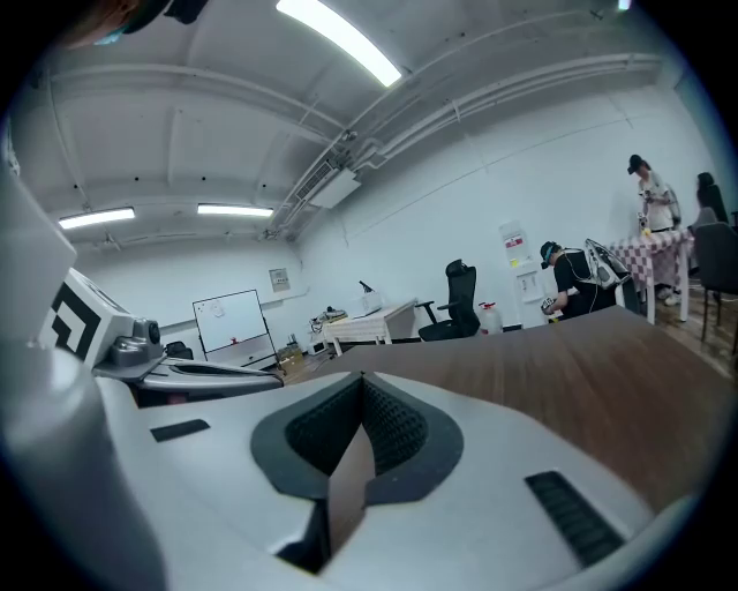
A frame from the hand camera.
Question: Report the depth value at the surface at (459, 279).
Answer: 5.7 feet.

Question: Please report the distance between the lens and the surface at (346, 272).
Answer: 11.1 feet.

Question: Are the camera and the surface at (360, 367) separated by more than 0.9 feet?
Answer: Yes.

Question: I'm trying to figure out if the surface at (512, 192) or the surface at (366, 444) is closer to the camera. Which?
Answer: The surface at (366, 444).

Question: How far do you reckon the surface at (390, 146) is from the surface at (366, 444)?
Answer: 8.7 feet.

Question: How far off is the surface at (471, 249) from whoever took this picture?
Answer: 6.4 feet.

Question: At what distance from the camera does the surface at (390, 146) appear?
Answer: 6.0 feet.

